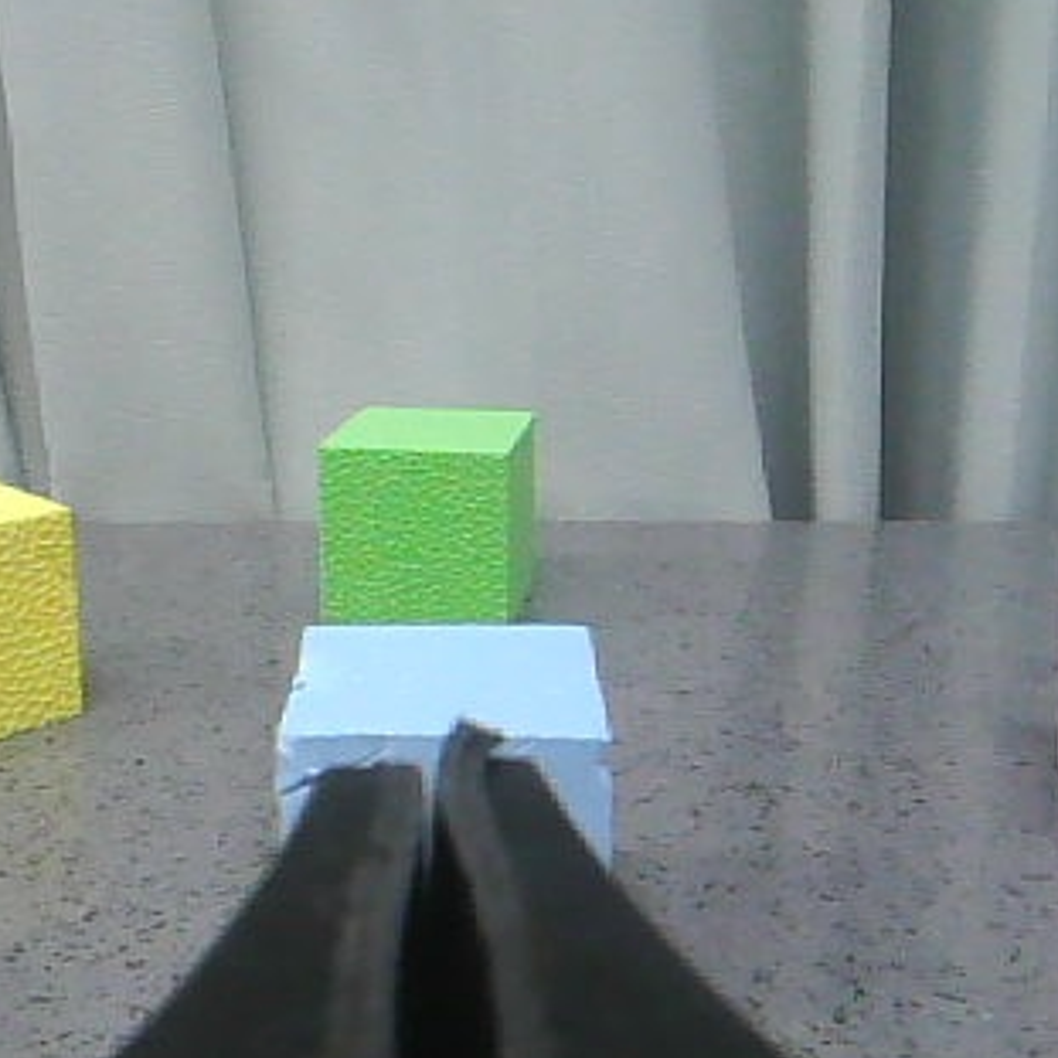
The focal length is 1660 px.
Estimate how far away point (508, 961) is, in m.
0.09
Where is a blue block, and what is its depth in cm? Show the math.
Location: (379, 692)
Edge pixels: (281, 733), (607, 745)
Size in the image = √((607 − 281)² + (745 − 733)²) = 326 px
True size ≈ 5.8 cm
Distance = focal length × true size / size in the image = 1660 × 5.8 / 326 = 29.5 cm
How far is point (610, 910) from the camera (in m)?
0.10
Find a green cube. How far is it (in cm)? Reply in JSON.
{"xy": [426, 488], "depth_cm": 51.3}
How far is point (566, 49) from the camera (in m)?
0.62
